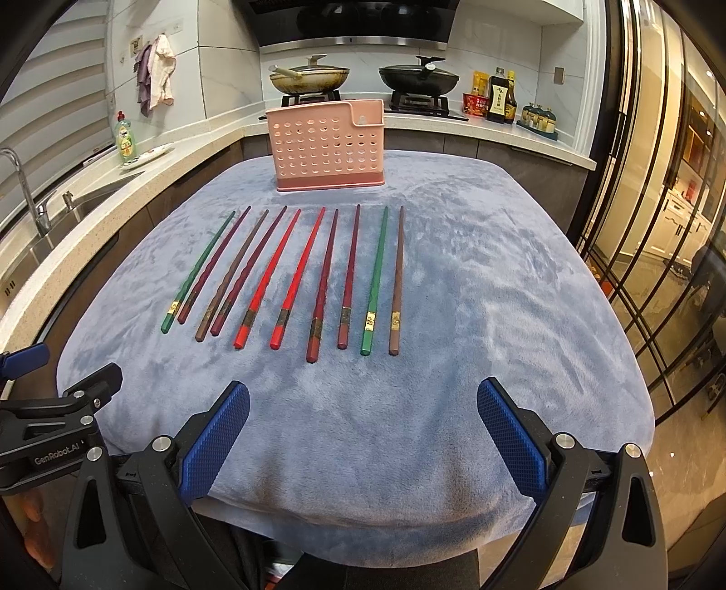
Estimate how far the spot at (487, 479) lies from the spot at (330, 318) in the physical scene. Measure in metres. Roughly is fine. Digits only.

0.17

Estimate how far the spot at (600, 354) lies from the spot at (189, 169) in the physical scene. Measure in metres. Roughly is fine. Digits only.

0.82

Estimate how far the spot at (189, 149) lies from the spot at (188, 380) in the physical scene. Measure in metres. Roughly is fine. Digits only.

0.68

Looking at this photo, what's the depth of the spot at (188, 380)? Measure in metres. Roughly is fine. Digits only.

0.19

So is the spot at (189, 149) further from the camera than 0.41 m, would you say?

yes

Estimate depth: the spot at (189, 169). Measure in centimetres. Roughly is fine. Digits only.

53

